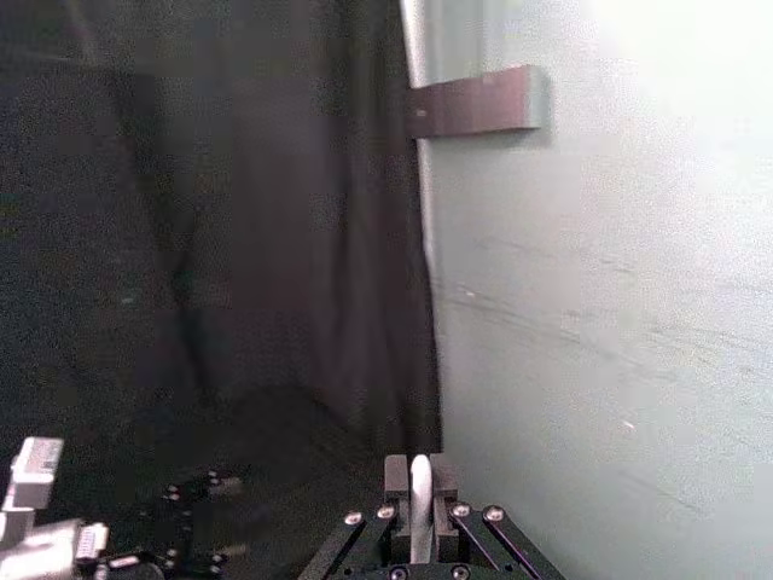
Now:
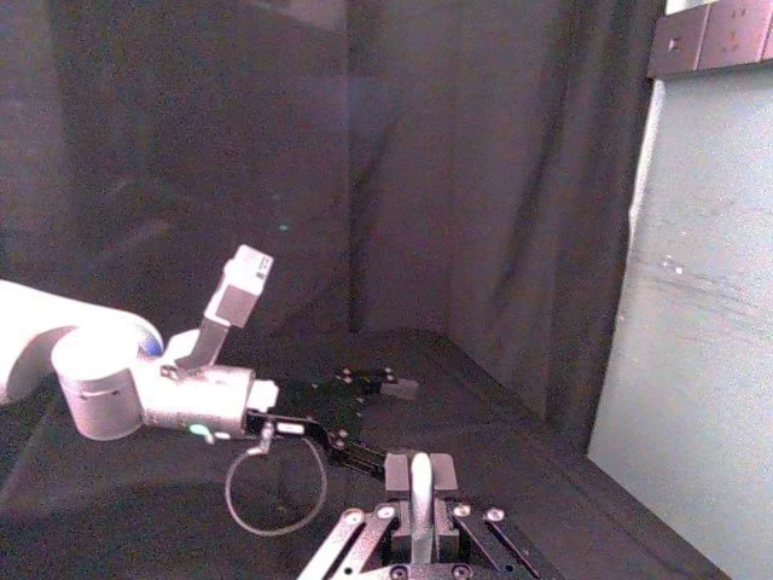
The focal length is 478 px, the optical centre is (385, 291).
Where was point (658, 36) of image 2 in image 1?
[409, 106]
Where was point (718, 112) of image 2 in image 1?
[467, 166]
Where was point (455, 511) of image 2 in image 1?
on the gripper
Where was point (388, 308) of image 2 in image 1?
[236, 376]
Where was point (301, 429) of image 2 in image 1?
[134, 559]
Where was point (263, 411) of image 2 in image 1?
[94, 556]
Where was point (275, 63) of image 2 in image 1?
[59, 181]
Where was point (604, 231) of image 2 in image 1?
[409, 269]
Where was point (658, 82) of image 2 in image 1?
[422, 140]
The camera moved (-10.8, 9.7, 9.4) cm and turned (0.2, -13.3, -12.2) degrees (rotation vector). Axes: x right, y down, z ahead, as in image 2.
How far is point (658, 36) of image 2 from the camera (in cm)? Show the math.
Same point in image 1: (409, 106)
Lens distortion: small
Without the rotation = (409, 106) rotated by (-0.2, 13.3, 12.2) degrees = (564, 121)
Disparity in x = 564 - 658 = -94 px
Pixels from centre = 564 - 385 = 179 px
Depth = (focal length * move right - pixels from centre * move ahead) / disparity = (478 * (-10.8) - 179 * 9.4) / (-94) = (-5162.4 - 1682.6) / (-94) = -6845 / (-94) = 72.8 cm
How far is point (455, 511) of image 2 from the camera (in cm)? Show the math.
Same point in image 1: it moves with the camera, so can't triangulate
Depth: about 13.4 cm
